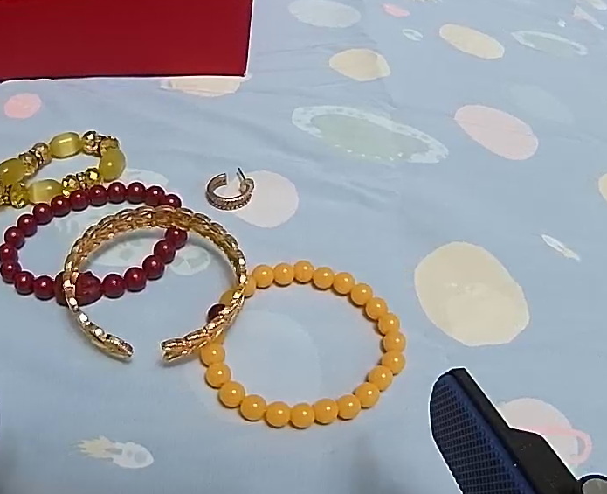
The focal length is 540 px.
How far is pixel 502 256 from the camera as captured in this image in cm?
21.3

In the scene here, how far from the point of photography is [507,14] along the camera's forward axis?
39.2 cm

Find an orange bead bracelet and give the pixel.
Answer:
[304, 347]

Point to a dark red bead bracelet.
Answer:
(90, 251)

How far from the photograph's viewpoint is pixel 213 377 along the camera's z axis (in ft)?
0.52

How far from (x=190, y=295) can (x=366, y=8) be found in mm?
262

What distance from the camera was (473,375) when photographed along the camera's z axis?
0.17 m

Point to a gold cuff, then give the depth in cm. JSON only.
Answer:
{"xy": [231, 249], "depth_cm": 18.5}

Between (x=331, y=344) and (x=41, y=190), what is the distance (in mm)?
126

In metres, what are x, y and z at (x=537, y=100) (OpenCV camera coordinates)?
(0.147, -0.088, 0.305)

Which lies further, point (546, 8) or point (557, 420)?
point (546, 8)

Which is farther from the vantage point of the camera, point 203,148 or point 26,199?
point 203,148

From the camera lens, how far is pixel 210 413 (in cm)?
15.3

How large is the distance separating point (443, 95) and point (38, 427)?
253mm

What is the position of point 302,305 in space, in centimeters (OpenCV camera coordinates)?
(0.0, 2.0, 18.4)

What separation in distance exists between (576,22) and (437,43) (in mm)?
200

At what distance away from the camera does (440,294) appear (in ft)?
0.64

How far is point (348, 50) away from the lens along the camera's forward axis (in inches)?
11.93

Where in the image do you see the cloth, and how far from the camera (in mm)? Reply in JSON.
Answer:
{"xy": [518, 133], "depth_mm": 276}

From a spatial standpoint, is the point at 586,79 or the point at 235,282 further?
the point at 586,79

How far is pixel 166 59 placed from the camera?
252 mm
